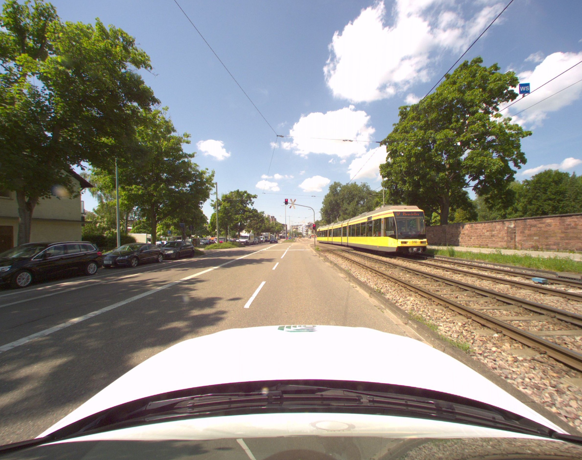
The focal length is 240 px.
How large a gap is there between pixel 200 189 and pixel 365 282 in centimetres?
1865

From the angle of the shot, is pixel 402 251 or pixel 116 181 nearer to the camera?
pixel 402 251

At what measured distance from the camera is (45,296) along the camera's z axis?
22.9 ft

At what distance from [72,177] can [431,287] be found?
17.9m

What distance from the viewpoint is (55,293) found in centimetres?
719

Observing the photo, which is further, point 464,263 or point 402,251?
point 402,251

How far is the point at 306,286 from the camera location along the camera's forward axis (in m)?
7.12

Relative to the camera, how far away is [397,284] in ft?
24.4

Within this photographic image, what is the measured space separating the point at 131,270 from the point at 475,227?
24.6 m

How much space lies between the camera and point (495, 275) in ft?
28.0

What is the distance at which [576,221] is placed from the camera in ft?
39.9

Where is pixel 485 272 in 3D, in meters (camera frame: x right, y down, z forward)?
(7.70, 1.66, 9.27)

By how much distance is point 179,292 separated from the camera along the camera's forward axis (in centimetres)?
665

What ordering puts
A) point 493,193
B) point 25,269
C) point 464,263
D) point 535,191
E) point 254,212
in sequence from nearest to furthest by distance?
point 25,269
point 464,263
point 493,193
point 254,212
point 535,191

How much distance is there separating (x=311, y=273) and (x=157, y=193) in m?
15.6

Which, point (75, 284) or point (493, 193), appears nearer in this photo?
point (75, 284)

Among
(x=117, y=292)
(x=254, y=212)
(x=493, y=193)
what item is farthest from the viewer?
(x=254, y=212)

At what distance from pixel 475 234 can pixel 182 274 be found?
21.7 metres

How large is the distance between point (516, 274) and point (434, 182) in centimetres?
1519

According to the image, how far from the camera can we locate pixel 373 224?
18095 mm

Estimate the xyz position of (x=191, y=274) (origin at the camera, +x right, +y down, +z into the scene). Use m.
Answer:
(-4.09, 1.82, 9.72)

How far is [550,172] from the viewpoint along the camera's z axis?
189ft

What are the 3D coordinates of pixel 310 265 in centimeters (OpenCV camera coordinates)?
(107, 191, 1297)
